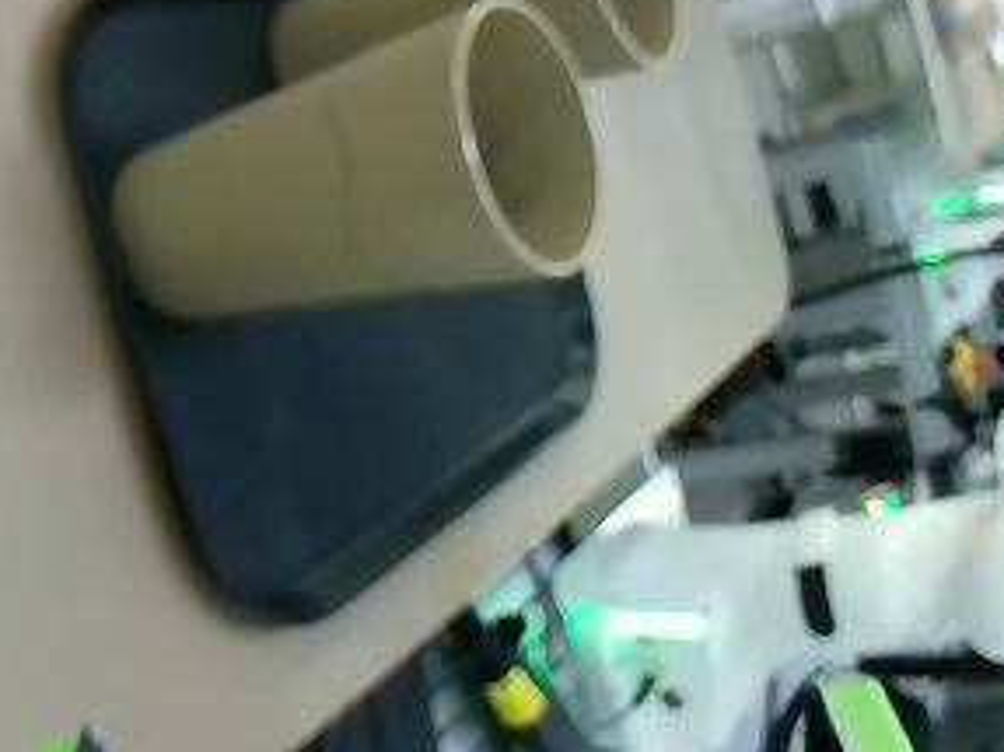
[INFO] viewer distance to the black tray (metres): 0.521
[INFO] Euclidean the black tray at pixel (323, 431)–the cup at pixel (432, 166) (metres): 0.196
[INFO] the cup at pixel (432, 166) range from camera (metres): 0.353
